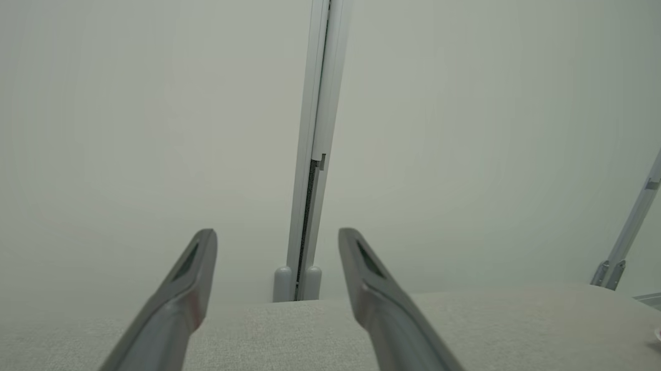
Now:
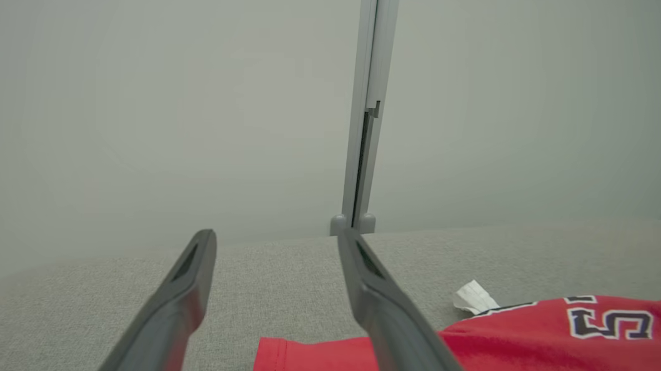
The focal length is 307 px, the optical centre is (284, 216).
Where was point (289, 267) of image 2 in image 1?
[197, 356]
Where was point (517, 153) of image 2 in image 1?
[460, 210]
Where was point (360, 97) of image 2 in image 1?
[306, 148]
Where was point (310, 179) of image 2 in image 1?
[252, 229]
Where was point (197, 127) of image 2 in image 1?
[126, 170]
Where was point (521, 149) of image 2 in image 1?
[463, 207]
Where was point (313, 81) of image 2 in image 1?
[256, 130]
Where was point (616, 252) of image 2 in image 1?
[556, 332]
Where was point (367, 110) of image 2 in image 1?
[312, 162]
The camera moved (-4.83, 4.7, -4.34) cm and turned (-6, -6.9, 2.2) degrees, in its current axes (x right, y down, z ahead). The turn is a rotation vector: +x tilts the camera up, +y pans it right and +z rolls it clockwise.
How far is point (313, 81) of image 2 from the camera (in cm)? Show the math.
Match in image 1: (256, 130)
Lens distortion: small
Without the rotation = (256, 130) rotated by (6, 6.9, -2.2) degrees = (289, 95)
Parallax in x = 289 − 313 = -24 px
Pixels from centre = 289 − 284 = 5 px
Depth = (focal length × move right − pixels from centre × move ahead) / parallax = (307 × (-4.83) − 5 × (-4.34)) / (-24) = (-1482.81 − (-21.7)) / (-24) = -1461.11 / (-24) = 60.9 cm
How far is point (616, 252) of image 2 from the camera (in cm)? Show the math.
Match in image 1: (556, 332)
Lens distortion: too large to triangulate
Depth by eye ≈ 37.4 cm
